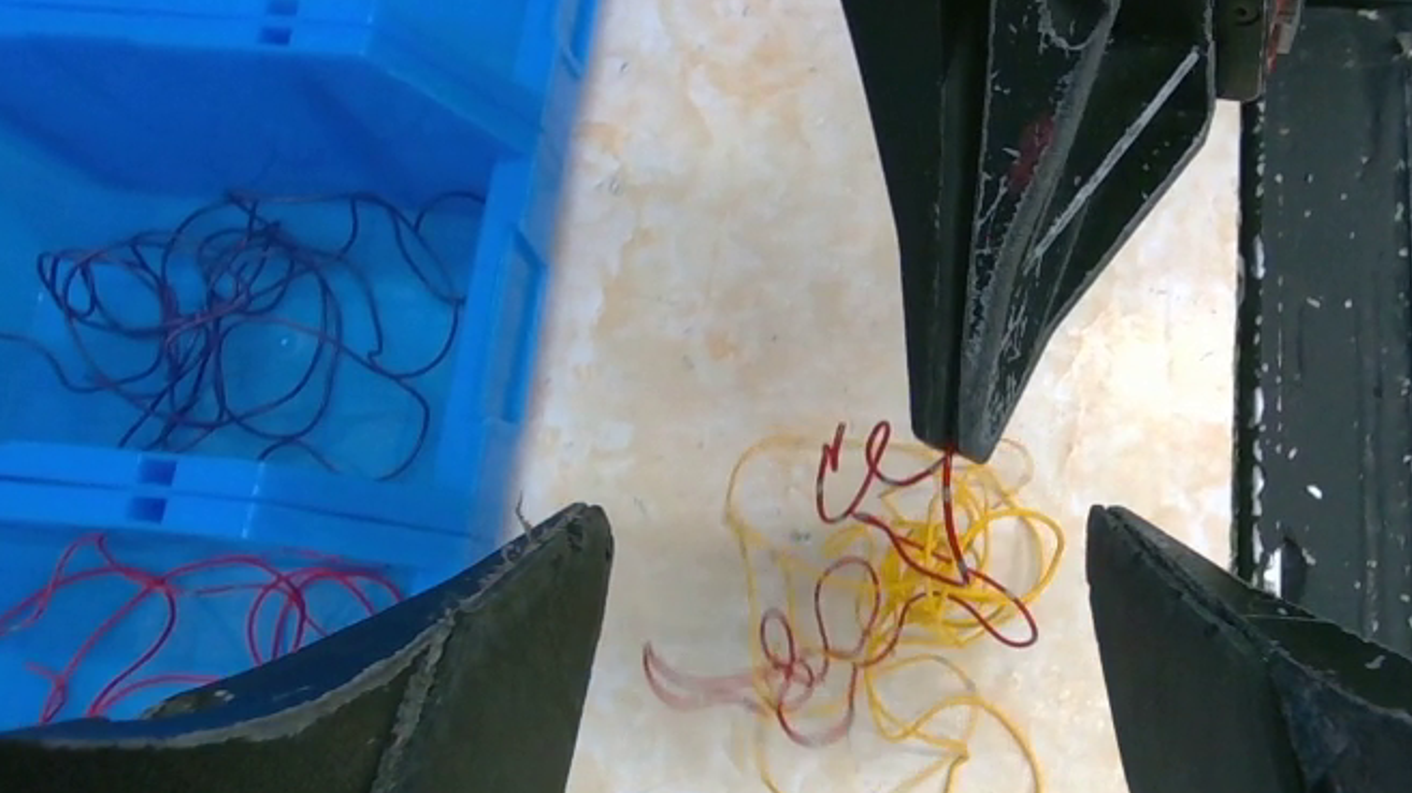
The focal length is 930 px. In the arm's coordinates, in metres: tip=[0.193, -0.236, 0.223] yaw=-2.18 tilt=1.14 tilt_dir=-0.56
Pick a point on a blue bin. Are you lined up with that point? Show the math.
Blue bin: at (194, 48)
Where the gripper would land, going straight down: (896, 611)
Gap right in the image ≈ -0.219 m
Gap up in the image ≈ 0.168 m
Image right, in the arm's axes = (cos(yaw), sin(yaw)) = (cos(-2.18), sin(-2.18)) = (-0.572, -0.820)
Image up, in the arm's axes = (-sin(yaw), cos(yaw)) = (0.820, -0.572)
Move = gap right × image right + gap up × image up = -0.219 × (-0.572, -0.820) + 0.168 × (0.820, -0.572) = (0.263, 0.083) m
New position = tip + move = (0.193, -0.236) + (0.263, 0.083) = (0.456, -0.153) m
Distance to move = √(0.263² + 0.083²) = 0.276 m
Lined up (within 0.02 m)? 0.276 ≥ 0.02, so no
